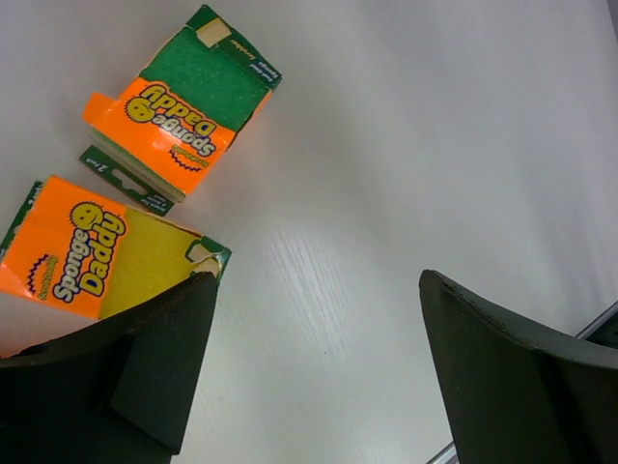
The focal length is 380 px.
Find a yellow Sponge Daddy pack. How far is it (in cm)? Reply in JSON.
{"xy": [89, 255], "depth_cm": 21.8}
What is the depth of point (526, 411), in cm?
7.3
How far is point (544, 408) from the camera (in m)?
0.067
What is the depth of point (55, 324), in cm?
25.0
